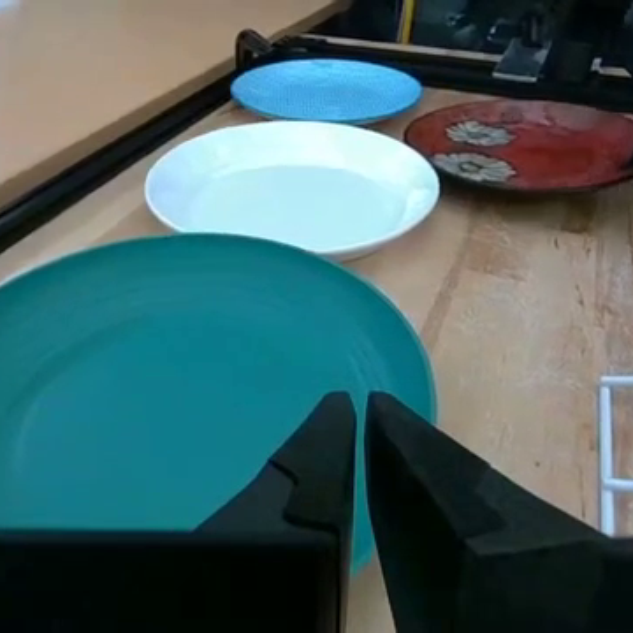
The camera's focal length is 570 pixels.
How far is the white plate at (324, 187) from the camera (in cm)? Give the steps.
Actual span: about 23.1 cm
Edges: (158, 160), (432, 207)
Span in pixels = sqrt((432 - 158)^2 + (207 - 160)^2) = 278 px
Distance from the camera = focal length * actual span / span in pixels = 570 * 23.1 / 278 = 47.4 cm
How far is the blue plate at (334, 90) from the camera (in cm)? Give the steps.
Actual span: about 21.1 cm
Edges: (233, 83), (419, 97)
Span in pixels = sqrt((419 - 233)^2 + (97 - 83)^2) = 187 px
Distance from the camera = focal length * actual span / span in pixels = 570 * 21.1 / 187 = 64.3 cm
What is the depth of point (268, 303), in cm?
34.7
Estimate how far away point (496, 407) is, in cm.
30.3
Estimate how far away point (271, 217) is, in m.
0.452
